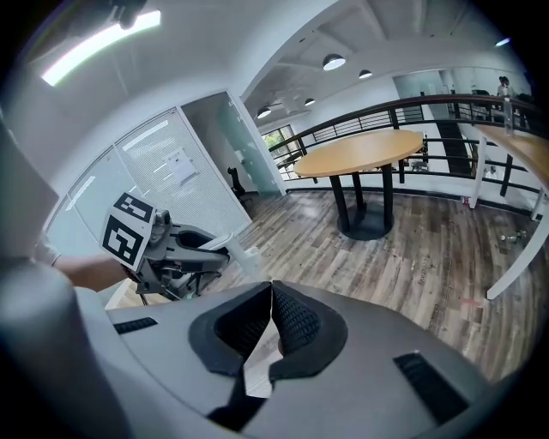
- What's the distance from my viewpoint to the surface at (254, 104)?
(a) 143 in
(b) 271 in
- a
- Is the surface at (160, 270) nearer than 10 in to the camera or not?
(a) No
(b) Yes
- b
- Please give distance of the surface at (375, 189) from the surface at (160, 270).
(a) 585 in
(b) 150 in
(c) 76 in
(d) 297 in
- c
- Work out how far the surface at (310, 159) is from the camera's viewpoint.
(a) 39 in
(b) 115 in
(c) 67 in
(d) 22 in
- a
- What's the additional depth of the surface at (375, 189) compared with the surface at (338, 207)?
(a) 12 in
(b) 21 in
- a
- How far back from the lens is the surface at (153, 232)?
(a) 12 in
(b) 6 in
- b
